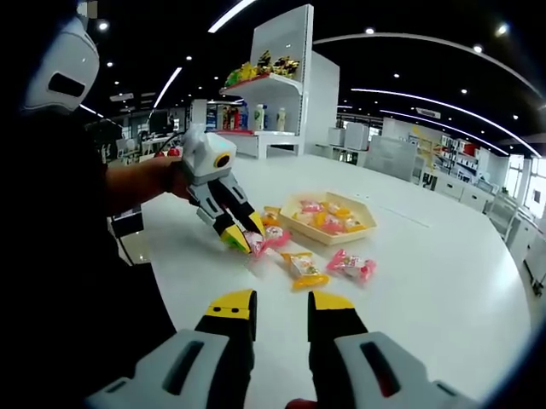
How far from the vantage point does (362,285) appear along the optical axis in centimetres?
22.2

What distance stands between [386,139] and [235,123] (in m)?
1.287

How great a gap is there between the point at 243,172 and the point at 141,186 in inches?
19.51

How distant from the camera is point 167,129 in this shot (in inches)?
213.00

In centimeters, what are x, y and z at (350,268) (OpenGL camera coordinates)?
(10.0, -9.2, -23.4)

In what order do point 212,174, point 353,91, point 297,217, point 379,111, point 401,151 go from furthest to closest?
1. point 379,111
2. point 353,91
3. point 401,151
4. point 297,217
5. point 212,174

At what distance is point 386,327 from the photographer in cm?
15.1

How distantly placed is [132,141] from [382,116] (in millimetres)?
9092

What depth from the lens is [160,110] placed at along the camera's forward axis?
517.0cm

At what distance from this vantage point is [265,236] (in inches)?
11.80

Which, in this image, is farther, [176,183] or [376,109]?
[376,109]

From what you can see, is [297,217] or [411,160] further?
[411,160]

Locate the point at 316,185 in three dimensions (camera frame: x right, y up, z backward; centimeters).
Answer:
(12.7, 7.1, -64.0)

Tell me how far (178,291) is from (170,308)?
0.095ft

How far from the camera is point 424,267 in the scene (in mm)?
241

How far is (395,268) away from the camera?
249 mm

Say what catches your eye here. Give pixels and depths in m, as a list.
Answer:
- pink pack (258, 246): 0.256 m
- bowl (363, 230): 0.300 m
- white bench (426, 281): 0.210 m

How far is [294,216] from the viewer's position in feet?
1.194
